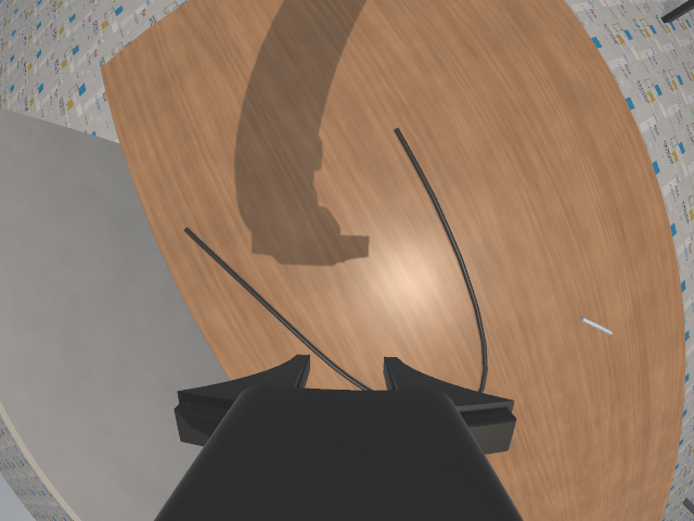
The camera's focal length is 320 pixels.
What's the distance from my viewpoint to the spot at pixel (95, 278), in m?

0.322 meters

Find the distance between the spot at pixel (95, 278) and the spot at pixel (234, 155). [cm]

24.4 centimeters

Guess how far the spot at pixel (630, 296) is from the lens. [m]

0.283 meters

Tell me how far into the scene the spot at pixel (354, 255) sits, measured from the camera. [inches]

11.5 inches

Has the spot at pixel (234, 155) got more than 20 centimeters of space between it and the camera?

yes

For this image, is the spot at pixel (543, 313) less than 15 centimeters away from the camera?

no

